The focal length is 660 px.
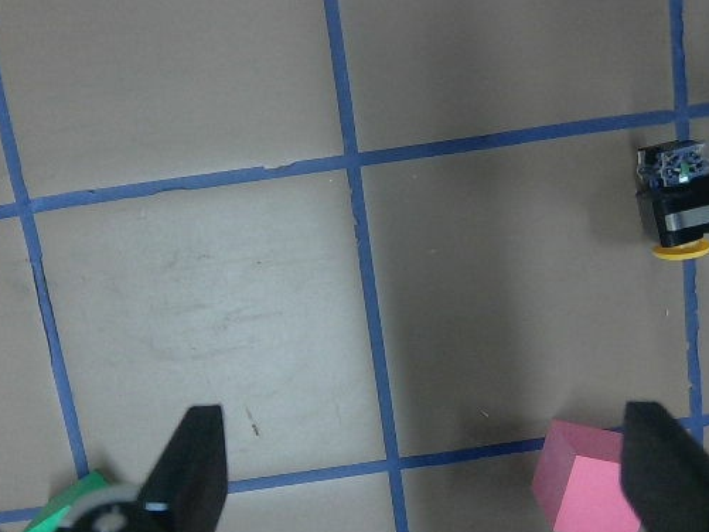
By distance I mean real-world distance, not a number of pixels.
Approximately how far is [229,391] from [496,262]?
22.1 cm

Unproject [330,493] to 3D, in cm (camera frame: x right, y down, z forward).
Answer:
(-1.9, 17.7, 52.0)

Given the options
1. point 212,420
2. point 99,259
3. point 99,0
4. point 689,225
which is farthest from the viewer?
point 99,259

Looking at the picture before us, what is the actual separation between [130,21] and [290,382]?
28.0cm

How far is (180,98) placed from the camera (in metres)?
0.463

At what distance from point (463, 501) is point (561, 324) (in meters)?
0.160

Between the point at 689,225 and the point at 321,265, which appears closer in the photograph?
the point at 689,225

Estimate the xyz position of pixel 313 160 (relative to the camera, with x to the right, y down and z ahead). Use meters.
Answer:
(-0.029, -0.075, 0.471)

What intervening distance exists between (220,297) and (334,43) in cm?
20.0

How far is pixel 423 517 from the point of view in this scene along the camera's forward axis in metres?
0.524

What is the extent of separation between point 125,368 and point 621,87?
0.415 meters

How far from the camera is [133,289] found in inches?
19.27

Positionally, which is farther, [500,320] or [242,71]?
[500,320]

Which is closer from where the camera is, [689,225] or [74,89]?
[689,225]

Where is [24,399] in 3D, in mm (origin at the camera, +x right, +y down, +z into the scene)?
(-247, 100, 506)

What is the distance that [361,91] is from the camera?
46.2cm

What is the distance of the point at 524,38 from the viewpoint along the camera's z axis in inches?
17.91

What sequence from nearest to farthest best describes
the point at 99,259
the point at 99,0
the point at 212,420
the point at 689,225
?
the point at 212,420 < the point at 689,225 < the point at 99,0 < the point at 99,259

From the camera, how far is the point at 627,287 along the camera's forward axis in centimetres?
48.8

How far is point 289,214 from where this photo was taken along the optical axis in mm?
479

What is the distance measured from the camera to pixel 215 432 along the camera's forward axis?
5.39 inches

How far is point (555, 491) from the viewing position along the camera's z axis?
18.65 inches

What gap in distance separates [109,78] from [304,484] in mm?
332
